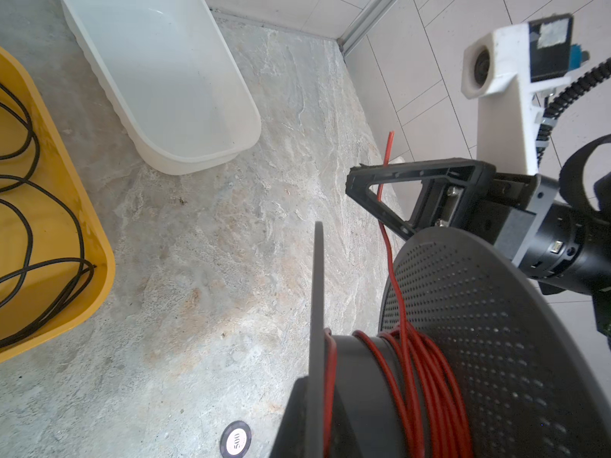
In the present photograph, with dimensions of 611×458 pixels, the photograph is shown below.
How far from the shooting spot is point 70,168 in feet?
0.76

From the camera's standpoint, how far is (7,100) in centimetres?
25.5

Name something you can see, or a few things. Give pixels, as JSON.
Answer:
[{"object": "thin red wire", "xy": [427, 373]}]

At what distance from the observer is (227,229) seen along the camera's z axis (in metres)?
0.37

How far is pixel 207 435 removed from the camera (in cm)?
29.3

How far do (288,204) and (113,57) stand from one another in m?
0.29

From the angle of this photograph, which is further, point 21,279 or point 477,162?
point 21,279

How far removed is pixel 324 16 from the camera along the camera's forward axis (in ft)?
2.01

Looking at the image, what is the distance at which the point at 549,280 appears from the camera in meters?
0.18

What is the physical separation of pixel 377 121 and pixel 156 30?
21.41 inches

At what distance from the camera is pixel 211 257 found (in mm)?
349

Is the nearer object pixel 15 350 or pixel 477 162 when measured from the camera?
pixel 477 162

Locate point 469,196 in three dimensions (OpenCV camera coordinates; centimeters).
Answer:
(10.6, -1.9, 16.4)

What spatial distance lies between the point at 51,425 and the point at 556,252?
0.43 meters

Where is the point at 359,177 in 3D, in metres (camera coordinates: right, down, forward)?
(0.037, -0.032, 0.178)

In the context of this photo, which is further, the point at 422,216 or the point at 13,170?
the point at 13,170

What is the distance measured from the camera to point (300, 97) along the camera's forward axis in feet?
1.77

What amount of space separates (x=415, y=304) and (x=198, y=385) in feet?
0.94
